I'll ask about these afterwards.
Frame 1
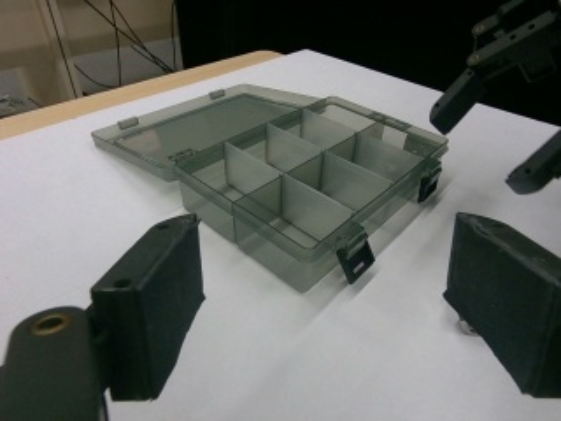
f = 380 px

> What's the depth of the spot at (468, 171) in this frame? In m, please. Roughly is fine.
approximately 0.35 metres
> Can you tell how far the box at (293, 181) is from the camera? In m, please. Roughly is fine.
approximately 0.27 metres
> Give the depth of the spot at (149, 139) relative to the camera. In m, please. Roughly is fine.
approximately 0.42 metres
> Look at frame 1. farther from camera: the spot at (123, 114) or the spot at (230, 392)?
the spot at (123, 114)
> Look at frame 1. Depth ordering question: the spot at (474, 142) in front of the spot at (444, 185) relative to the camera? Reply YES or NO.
NO
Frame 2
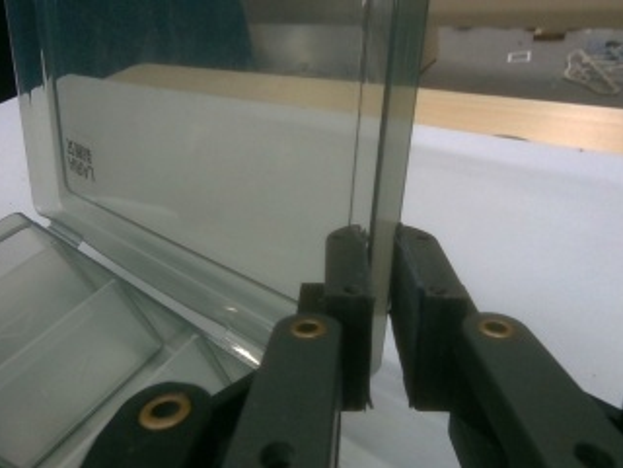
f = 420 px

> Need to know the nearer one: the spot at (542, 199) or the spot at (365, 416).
the spot at (365, 416)
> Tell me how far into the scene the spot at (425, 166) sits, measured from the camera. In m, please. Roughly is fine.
approximately 0.25 metres
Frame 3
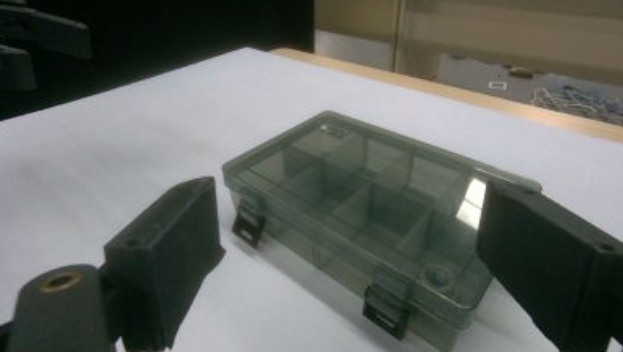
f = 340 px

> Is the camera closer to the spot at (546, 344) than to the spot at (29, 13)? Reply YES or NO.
YES
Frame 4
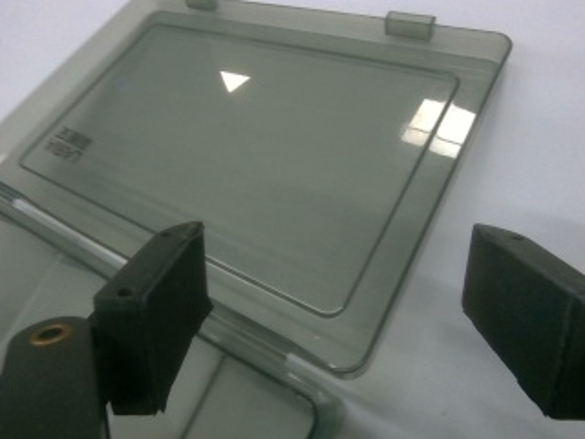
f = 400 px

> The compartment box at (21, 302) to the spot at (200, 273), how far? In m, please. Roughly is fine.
approximately 0.13 metres
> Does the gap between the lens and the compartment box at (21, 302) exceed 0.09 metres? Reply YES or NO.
YES
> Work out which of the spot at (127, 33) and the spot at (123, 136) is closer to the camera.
the spot at (123, 136)
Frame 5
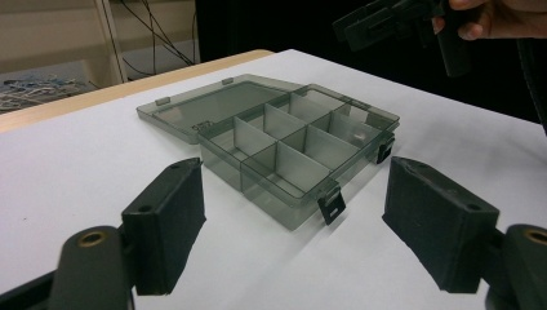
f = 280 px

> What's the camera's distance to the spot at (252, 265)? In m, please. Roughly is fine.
approximately 0.21 metres
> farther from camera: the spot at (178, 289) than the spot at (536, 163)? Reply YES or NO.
NO
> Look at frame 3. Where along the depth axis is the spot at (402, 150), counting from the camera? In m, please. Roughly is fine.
approximately 0.30 metres
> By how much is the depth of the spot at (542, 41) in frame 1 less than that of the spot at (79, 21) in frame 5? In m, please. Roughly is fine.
1.13 metres
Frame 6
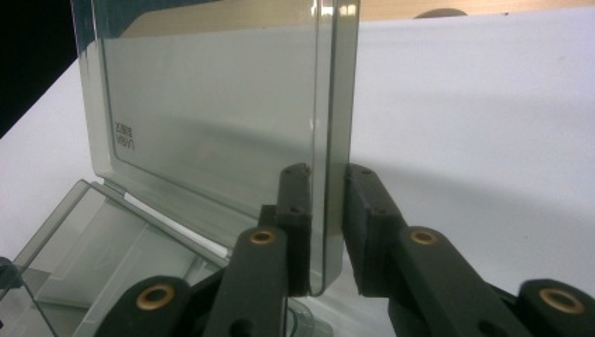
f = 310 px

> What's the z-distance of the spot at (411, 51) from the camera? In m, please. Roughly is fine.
approximately 0.20 metres
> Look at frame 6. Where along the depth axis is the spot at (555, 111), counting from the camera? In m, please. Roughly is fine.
approximately 0.14 metres
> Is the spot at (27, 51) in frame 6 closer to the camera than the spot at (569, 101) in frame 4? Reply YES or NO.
NO
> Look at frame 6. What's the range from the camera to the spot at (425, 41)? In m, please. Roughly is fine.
approximately 0.20 metres
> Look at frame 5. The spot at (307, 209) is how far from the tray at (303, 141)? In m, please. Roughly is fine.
approximately 0.10 metres
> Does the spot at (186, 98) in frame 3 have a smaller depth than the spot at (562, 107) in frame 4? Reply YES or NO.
NO
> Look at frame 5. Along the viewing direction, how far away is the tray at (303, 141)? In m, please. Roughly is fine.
approximately 0.31 metres
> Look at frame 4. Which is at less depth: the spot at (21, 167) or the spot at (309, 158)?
the spot at (309, 158)
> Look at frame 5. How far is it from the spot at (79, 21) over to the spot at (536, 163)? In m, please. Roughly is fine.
approximately 1.75 metres
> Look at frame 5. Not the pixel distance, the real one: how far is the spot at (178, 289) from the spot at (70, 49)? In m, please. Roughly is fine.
approximately 1.64 metres
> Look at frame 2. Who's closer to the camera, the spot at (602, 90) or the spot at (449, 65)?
the spot at (602, 90)
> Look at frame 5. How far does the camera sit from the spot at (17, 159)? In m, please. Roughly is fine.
approximately 0.28 metres
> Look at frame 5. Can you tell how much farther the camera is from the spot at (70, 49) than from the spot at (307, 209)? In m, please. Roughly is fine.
approximately 1.15 metres
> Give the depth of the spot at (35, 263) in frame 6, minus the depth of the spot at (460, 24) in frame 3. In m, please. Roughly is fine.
-1.36 metres
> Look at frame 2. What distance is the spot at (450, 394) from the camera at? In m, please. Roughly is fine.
approximately 0.08 metres
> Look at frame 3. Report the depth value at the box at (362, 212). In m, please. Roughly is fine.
approximately 0.26 metres
